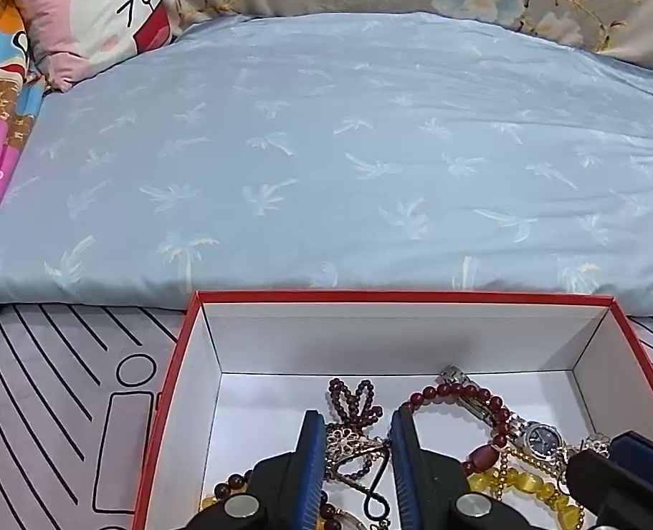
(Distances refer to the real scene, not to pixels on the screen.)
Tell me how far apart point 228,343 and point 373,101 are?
14.63 inches

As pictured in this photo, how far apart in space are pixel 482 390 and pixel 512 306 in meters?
0.048

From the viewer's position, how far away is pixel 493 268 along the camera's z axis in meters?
0.267

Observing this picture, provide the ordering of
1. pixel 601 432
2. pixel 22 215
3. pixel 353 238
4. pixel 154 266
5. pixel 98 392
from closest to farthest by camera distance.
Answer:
pixel 601 432, pixel 98 392, pixel 154 266, pixel 353 238, pixel 22 215

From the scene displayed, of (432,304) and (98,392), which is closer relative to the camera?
(432,304)

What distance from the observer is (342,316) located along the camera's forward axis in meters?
0.218

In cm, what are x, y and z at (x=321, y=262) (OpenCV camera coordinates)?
(-0.3, -0.2, 27.2)

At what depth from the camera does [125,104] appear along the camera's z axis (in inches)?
19.63

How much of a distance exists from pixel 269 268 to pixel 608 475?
0.211m

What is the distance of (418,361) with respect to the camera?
9.35 inches

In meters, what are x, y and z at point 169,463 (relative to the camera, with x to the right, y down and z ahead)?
(-0.065, 0.079, 0.158)

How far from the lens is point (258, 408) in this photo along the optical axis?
23.1 centimetres

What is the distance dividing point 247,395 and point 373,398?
0.071m

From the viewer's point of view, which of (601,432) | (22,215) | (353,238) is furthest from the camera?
(22,215)

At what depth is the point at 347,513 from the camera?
180mm

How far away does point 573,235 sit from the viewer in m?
0.302

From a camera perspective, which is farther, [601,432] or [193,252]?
[193,252]

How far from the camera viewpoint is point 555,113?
1.748ft

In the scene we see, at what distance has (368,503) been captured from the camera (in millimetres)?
188

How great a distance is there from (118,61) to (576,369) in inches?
32.09

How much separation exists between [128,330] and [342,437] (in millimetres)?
160

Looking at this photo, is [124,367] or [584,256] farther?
[584,256]

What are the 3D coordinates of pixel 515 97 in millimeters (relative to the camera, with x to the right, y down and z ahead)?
(268, -251, 568)
